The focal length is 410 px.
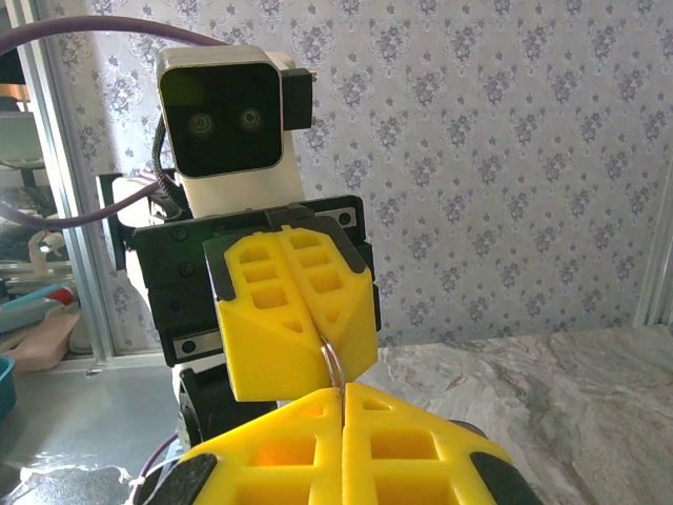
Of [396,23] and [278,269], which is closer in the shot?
[278,269]

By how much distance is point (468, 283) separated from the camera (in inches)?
29.56

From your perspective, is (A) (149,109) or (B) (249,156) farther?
(A) (149,109)

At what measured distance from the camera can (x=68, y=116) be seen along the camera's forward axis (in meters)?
0.59

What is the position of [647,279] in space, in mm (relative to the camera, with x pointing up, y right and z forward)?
(-51, 596, 784)

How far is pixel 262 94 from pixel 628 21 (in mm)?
755

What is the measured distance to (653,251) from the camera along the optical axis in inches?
30.18

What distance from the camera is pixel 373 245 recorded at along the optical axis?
70.9 centimetres

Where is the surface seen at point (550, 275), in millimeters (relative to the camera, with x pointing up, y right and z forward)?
(-41, 398, 764)

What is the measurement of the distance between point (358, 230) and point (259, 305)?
0.09 meters

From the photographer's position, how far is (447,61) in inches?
24.89

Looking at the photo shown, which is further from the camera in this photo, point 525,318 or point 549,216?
point 525,318

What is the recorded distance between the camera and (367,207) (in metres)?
0.69

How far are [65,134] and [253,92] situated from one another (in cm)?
58.5

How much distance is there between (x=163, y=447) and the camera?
48.6 centimetres

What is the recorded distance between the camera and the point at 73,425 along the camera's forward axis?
53.7 centimetres

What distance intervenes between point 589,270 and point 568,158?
22.3 centimetres
